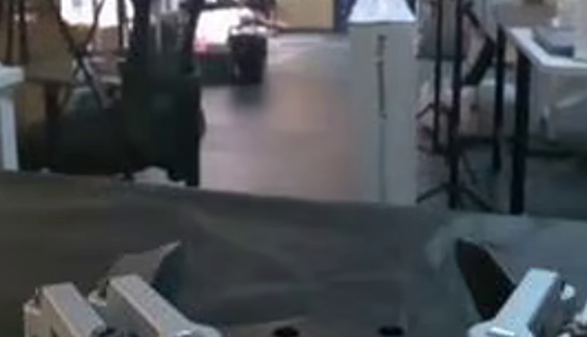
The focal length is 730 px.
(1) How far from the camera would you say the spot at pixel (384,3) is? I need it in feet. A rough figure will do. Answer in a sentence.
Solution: It's 5ft away.
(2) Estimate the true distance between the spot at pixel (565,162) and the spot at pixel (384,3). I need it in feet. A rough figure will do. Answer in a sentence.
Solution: I get 7ft.
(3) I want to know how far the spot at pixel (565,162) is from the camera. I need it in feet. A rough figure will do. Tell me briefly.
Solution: Depth: 11ft.
